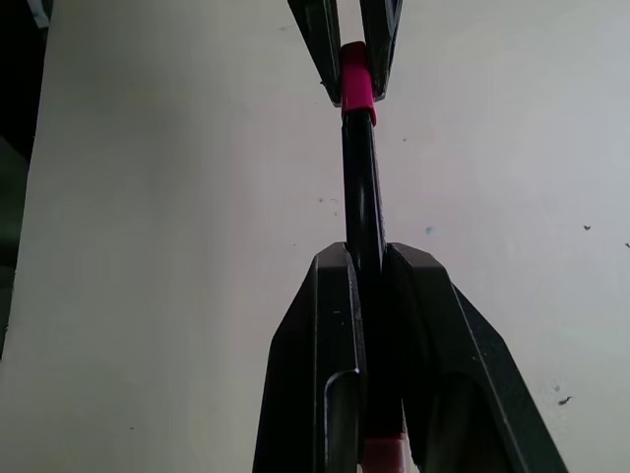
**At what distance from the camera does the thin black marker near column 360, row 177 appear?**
0.098 meters

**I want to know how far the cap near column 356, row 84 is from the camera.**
0.110 meters

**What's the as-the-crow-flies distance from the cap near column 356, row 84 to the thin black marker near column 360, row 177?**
0.030 meters

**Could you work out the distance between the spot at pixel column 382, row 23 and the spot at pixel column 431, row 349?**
0.091 meters

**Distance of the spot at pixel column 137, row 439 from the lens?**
0.142 meters

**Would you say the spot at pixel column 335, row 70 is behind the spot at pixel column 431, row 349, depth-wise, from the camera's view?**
Yes

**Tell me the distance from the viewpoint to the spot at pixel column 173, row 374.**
0.153 meters

